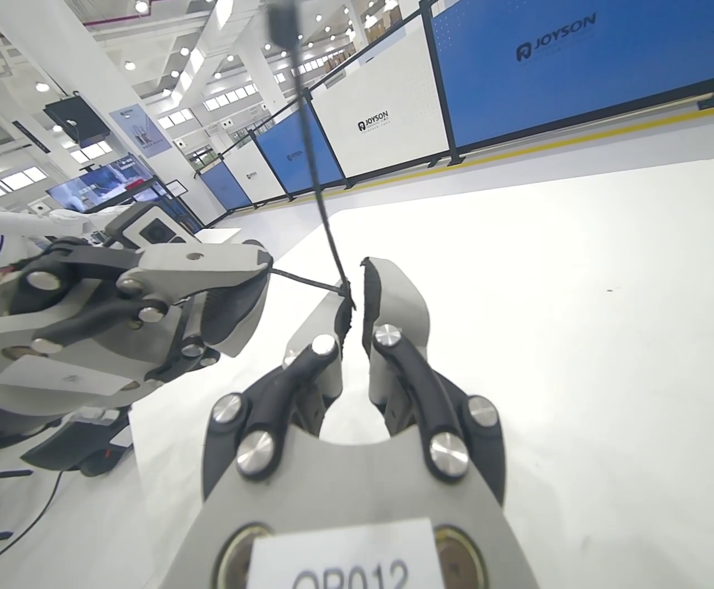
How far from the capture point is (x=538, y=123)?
180.4cm

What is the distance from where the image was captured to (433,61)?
1855 mm

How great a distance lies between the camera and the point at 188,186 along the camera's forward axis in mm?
4741

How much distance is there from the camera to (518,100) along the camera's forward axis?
1772 millimetres

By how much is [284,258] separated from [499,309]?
45.7 cm

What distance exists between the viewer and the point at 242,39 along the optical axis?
484.6 centimetres

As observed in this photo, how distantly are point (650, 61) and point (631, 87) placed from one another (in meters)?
0.126

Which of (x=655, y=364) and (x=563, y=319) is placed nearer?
(x=655, y=364)

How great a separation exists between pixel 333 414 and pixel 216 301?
0.165 m

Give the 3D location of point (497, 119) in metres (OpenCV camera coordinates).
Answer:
(1.040, -1.226, 1.908)

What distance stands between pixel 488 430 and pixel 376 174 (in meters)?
3.001

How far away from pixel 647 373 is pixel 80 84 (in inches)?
238.73

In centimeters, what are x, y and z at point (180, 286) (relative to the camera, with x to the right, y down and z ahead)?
(-7.5, 0.2, 10.3)

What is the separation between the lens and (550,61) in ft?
5.142

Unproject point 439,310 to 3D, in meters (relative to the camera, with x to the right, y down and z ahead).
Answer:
(0.086, 0.033, 0.272)

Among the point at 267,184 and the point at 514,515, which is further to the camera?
the point at 267,184

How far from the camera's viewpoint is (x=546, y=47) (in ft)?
5.033

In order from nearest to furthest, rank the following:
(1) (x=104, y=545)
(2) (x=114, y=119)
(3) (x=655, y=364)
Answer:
1. (3) (x=655, y=364)
2. (1) (x=104, y=545)
3. (2) (x=114, y=119)

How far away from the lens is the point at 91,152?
4.127m

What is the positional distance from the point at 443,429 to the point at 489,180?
204.0cm

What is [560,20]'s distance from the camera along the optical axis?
56.46 inches

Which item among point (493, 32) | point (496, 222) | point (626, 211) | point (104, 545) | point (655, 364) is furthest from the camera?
point (493, 32)

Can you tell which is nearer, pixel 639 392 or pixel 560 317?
pixel 639 392
